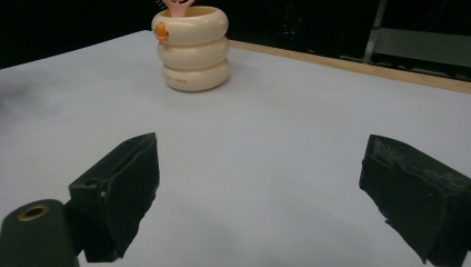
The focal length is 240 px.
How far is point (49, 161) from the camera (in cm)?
24.0
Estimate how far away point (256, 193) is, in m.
0.199
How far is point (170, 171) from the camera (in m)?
0.223
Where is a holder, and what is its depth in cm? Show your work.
Location: (192, 47)
Edges: (156, 47), (228, 46)
Span in the image = √((228 − 156)² + (47 − 46)²) = 72 px
Physical span ≈ 9.8 cm
Distance from the camera = focal length × physical span ÷ span in the image = 240 × 9.8 ÷ 72 = 32.7 cm
